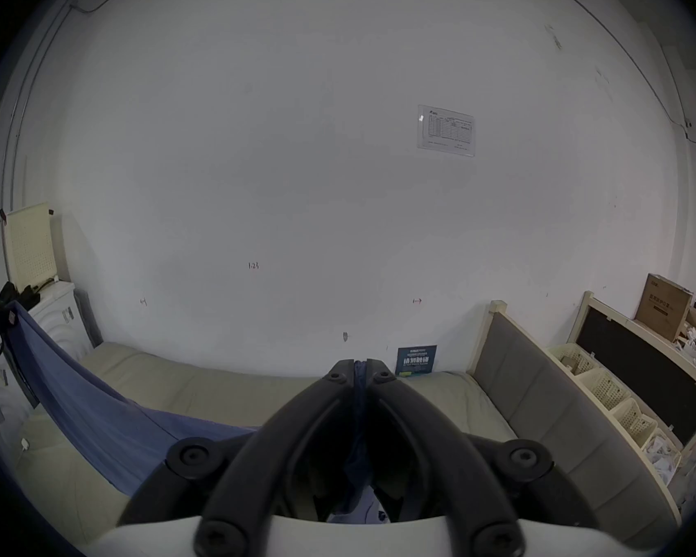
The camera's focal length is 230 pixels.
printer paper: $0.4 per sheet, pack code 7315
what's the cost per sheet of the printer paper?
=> $0.4 per sheet
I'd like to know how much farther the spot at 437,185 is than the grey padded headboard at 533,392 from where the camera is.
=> 21.2cm
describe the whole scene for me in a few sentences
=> a dark gripper is in front of a padded, beige bed-like surface against a plain white wall, with a long piece of blue cloth stretched across the left side. on the right there's a grey padded panel with a wooden frame, with light-coloured baskets and a cardboard box behind it. a printed sheet is stuck up on the wall.
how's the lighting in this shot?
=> fairly dim, with dark corners
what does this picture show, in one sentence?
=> it shows a robot gripper over a beige padded surface with blue cloth on it, in a room with a mostly bare white wall.
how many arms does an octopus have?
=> an octopus has eight arms.
